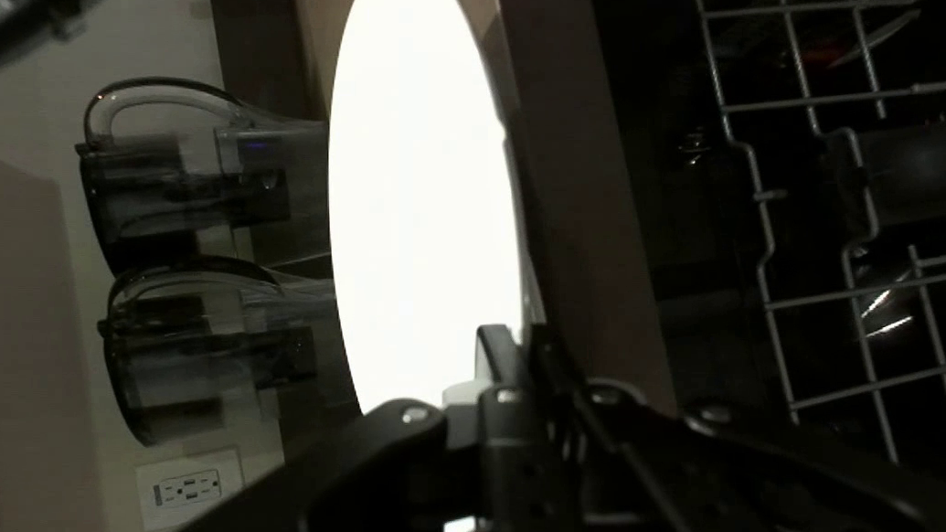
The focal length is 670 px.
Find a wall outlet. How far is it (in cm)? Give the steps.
Position in the image: (185, 483)
Opposite edges: (139, 500), (242, 478)
Apparent size = √((242 − 139)² + (500 − 478)²) = 105 px
True size ≈ 12.3 cm
Depth = focal length × true size ÷ apparent size = 670 × 12.3 ÷ 105 = 78.5 cm
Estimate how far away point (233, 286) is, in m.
0.67
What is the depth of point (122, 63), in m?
0.88
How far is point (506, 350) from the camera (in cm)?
15.4
